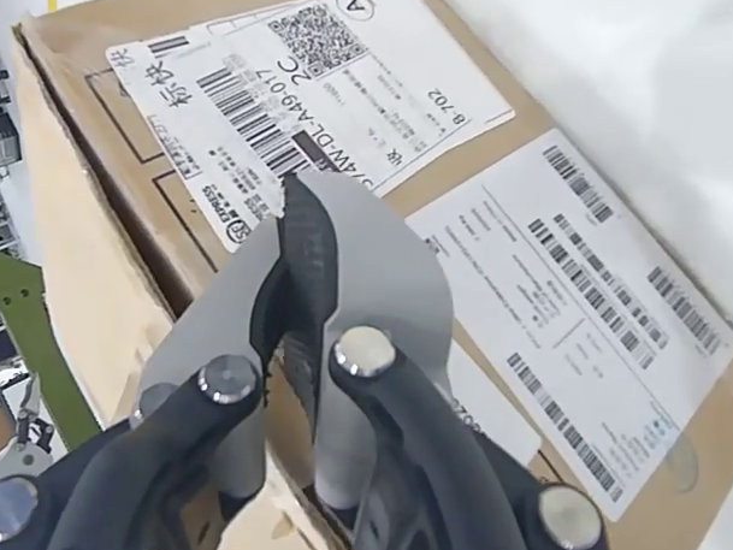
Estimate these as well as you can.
- width across the white label @ x=602, y=339: 10.0 centimeters
- the white label @ x=602, y=339 observed depth: 17.3 centimeters
